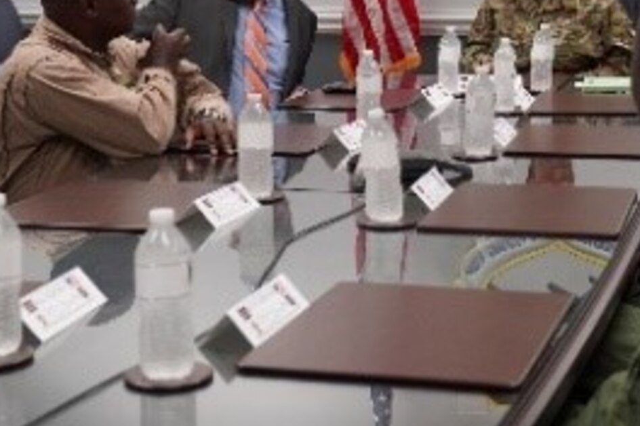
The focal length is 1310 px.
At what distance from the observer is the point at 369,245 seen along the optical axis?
6.84ft

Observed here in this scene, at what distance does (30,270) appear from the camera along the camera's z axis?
6.61 ft

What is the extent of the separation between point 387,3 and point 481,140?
106 inches

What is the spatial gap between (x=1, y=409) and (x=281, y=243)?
2.49ft

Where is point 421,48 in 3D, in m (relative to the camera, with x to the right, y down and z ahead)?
(0.44, -0.71, 5.64)

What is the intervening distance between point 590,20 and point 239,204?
2535mm

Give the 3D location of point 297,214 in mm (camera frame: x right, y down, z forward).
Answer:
(-38, 2, 2341)

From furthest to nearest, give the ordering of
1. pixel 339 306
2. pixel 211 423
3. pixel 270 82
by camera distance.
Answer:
pixel 270 82, pixel 339 306, pixel 211 423

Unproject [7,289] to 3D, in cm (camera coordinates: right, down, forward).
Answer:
(-37, 9, 163)

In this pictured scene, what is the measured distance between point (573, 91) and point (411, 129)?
0.84 metres

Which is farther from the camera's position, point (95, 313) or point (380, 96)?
point (380, 96)

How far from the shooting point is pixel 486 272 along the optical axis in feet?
6.16

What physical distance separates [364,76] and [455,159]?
66 cm

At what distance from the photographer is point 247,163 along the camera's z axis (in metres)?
2.57

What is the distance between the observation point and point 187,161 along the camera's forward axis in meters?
2.90

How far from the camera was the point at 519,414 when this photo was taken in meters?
1.37

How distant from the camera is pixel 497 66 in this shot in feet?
11.3

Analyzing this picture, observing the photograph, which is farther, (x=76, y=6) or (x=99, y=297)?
(x=76, y=6)

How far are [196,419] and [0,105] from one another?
1.63 meters

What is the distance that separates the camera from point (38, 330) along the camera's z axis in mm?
1682

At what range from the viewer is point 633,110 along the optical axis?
335 cm

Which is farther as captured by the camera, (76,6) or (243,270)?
(76,6)

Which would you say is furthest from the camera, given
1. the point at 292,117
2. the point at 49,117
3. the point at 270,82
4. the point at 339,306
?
the point at 270,82
